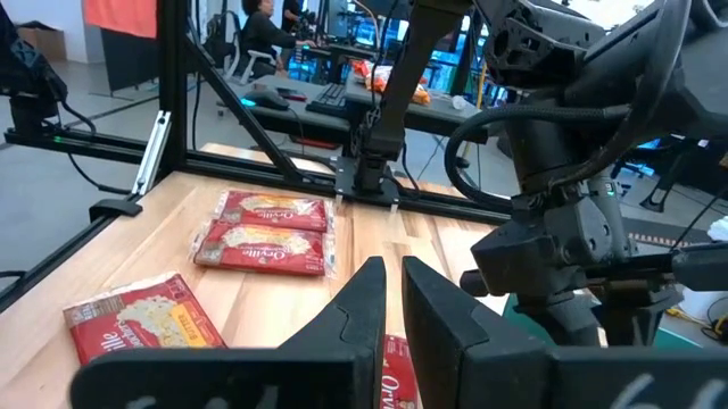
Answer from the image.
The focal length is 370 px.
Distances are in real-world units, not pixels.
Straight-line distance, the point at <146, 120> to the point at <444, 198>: 3.11 m.
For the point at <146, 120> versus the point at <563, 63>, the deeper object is the point at <146, 120>.
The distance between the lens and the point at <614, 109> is 0.19 m.
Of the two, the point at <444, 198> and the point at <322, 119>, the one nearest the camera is the point at <444, 198>.
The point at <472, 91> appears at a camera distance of 1.38 m.
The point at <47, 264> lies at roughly 0.40 m from the camera.
